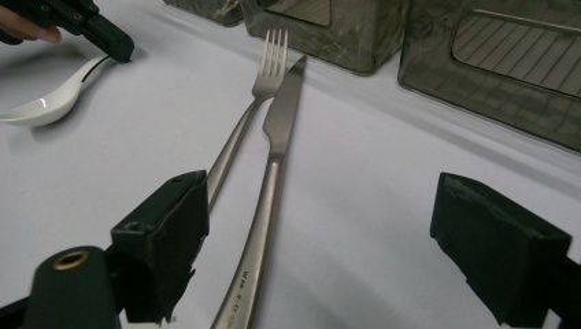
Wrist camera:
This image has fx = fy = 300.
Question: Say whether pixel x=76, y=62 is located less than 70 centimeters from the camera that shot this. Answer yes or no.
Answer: Yes.

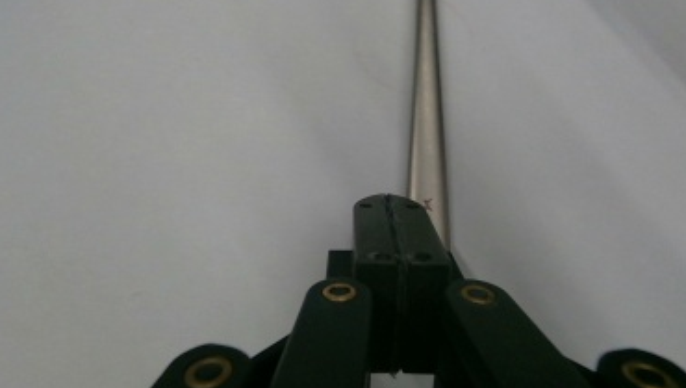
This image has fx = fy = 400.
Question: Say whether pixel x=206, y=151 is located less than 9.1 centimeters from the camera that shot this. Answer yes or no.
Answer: No.

